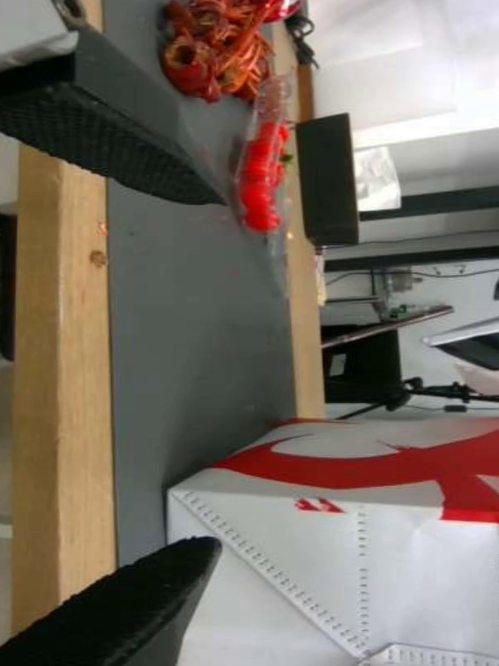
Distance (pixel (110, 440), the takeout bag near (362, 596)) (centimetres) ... 13.7
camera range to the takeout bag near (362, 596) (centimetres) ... 21.9
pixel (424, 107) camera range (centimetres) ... 80.8
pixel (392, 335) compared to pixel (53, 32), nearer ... pixel (53, 32)
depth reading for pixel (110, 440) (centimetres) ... 20.7
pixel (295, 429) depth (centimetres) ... 40.4
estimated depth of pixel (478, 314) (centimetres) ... 269.4
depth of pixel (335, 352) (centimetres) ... 281.0
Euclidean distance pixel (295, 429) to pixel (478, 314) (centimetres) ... 256.2
